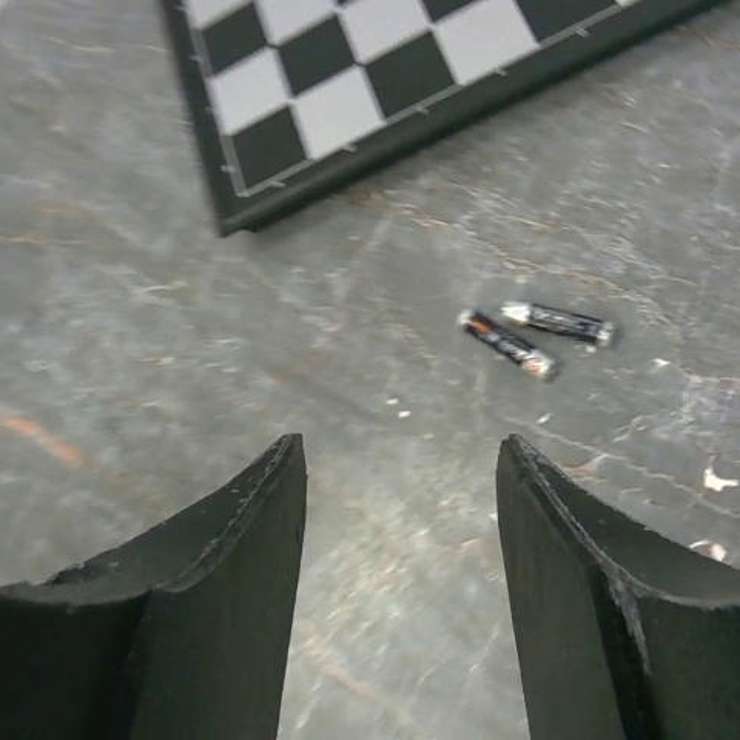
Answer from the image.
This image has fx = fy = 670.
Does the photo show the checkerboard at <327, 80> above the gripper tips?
yes

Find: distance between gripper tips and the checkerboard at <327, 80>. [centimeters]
21.5 centimeters

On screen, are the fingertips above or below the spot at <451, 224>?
below

